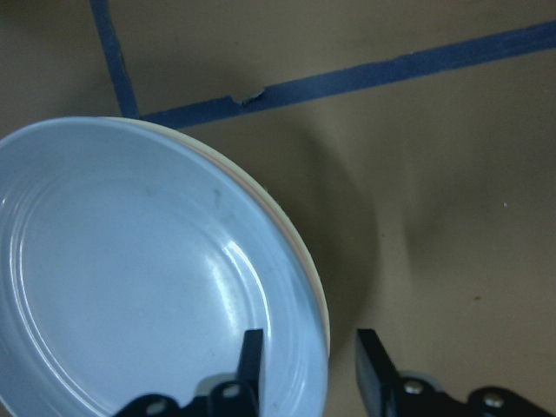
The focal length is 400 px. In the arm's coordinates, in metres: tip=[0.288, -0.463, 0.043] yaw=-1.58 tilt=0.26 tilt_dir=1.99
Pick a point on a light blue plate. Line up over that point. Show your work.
Light blue plate: at (142, 261)
Going straight down, the gripper lands at: (315, 332)
Error right in the picture ≈ -0.094 m
Error up in the picture ≈ 0.021 m
Picture right, in the arm's axes = (cos(yaw), sin(yaw)) = (cos(-1.58), sin(-1.58)) = (-0.009, -1.000)
Picture up, in the arm's axes = (-sin(yaw), cos(yaw)) = (1.000, -0.009)
Move = error right × picture right + error up × picture up = -0.094 × (-0.009, -1.000) + 0.021 × (1.000, -0.009) = (0.022, 0.094) m
Target = tip + move = (0.288, -0.463) + (0.022, 0.094) = (0.310, -0.369) m
Length of the move = √(0.022² + 0.094²) = 0.097 m
Lined up already (within 0.02 m)? 0.097 ≥ 0.02, so no
